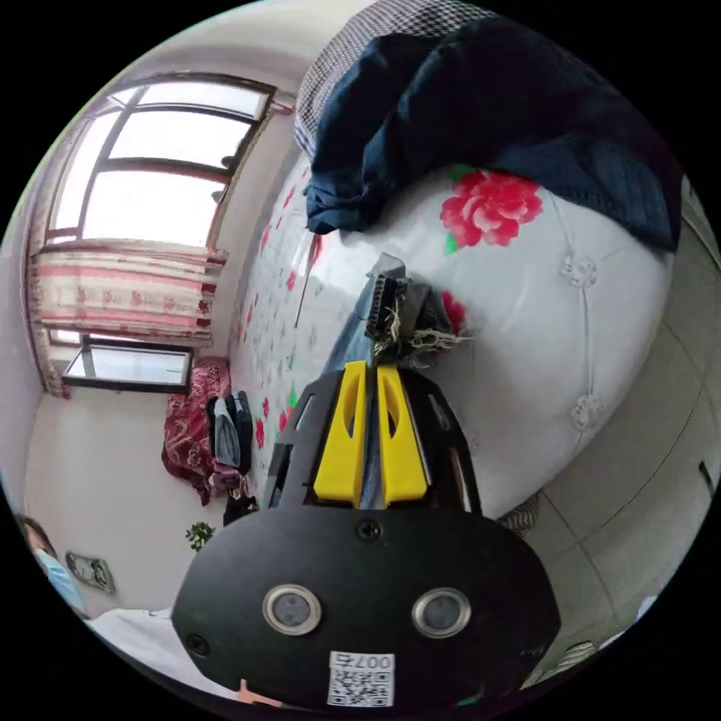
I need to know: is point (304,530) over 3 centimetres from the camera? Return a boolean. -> true
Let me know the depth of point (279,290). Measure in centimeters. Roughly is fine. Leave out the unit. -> 75
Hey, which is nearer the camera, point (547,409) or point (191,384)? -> point (547,409)
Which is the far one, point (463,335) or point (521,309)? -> point (463,335)
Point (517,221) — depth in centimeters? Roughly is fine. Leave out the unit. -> 15
